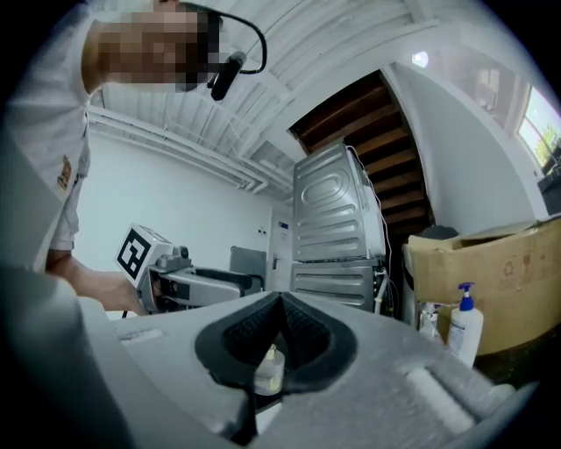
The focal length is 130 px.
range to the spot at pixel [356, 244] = 60 centimetres
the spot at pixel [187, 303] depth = 12 centimetres
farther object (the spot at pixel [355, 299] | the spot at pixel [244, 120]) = The spot at pixel [244, 120]
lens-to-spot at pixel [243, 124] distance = 149 centimetres
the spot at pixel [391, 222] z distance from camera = 171 centimetres
